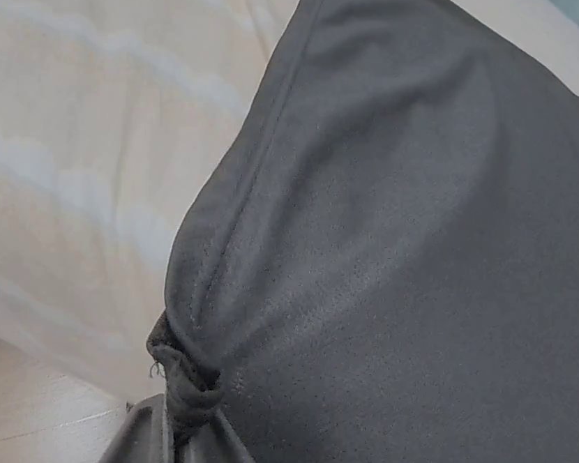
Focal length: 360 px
the spot at (x=194, y=89) to the spot at (x=79, y=40) straight line (centimeters) = 6.3
measured distance the spot at (x=128, y=259) to the spot at (x=287, y=154) (centimeters) = 7.4
straight-line distance the spot at (x=75, y=431) to the spot at (x=41, y=367) (centimeters) = 10.1
the spot at (x=41, y=367) z-depth (centimeters) = 39.9
farther one between the spot at (x=128, y=259) and the spot at (x=287, y=154) = spot at (x=287, y=154)
